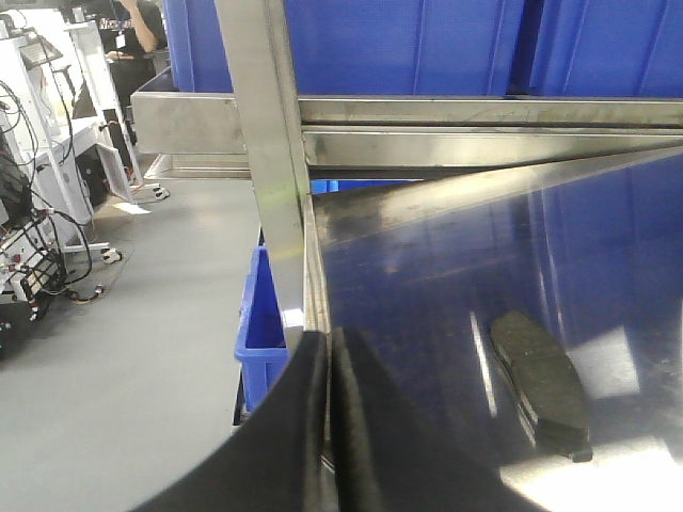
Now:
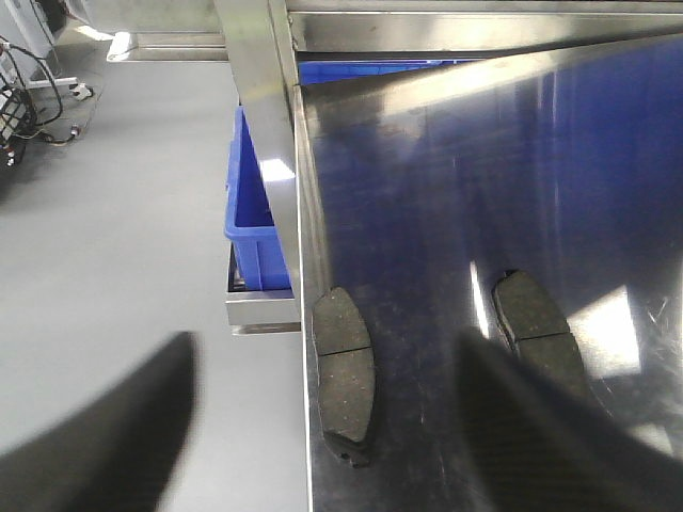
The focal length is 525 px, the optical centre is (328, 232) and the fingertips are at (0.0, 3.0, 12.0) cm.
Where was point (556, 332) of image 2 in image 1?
[551, 355]
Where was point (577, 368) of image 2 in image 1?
[574, 383]
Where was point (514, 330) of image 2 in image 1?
[510, 355]
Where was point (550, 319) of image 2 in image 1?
[544, 345]
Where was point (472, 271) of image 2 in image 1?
[469, 319]
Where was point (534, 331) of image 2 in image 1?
[529, 355]
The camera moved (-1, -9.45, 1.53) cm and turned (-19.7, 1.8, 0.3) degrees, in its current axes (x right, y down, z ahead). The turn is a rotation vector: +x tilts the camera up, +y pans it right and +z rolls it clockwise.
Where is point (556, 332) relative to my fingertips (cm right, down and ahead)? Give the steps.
Same point in image 1: (551, 355)
Lens distortion: small
Without the rotation = (551, 355) rotated by (19.7, -1.8, -0.3) degrees = (528, 171)
Parallax in y = 171 - 332 = -161 px
Pixels from centre = 171 - 232 = -61 px
Depth = (focal length * move down - pixels from centre * move ahead) / parallax = (525 * (-9.45) - (-61) * 1.53) / (-161) = (-4961.25 - (-93.33)) / (-161) = -4867.92 / (-161) = 30.2 cm
Right of the camera = (x - centre x) * depth / focal length = (556 - 328) * 30.2 / 525 = 13.1 cm
Down from the camera = (y - centre y) * depth / focal length = (332 - 232) * 30.2 / 525 = 5.8 cm
From the fingertips = (right, down, depth) - fingertips = (13.1, 5.8, 30.2) - (0.0, 3.0, 12.0) = (13.1, 2.8, 18.2) cm
Is that point where the fingertips would close? no
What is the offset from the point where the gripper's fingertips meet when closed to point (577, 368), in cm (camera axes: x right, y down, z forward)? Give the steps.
Same point in image 1: (574, 383)
Lens distortion: small
Without the rotation = (574, 383) rotated by (19.7, -1.8, -0.3) degrees = (546, 197)
Parallax in y = 197 - 368 = -171 px
Pixels from centre = 197 - 232 = -35 px
Depth = (focal length * move down - pixels from centre * move ahead) / parallax = (525 * (-9.45) - (-35) * 1.53) / (-171) = (-4961.25 - (-53.55)) / (-171) = -4907.7 / (-171) = 28.7 cm
Right of the camera = (x - centre x) * depth / focal length = (577 - 328) * 28.7 / 525 = 13.6 cm
Down from the camera = (y - centre y) * depth / focal length = (368 - 232) * 28.7 / 525 = 7.4 cm
From the fingertips = (right, down, depth) - fingertips = (13.6, 7.4, 28.7) - (0.0, 3.0, 12.0) = (13.6, 4.4, 16.7) cm
Is that point where the fingertips would close? no
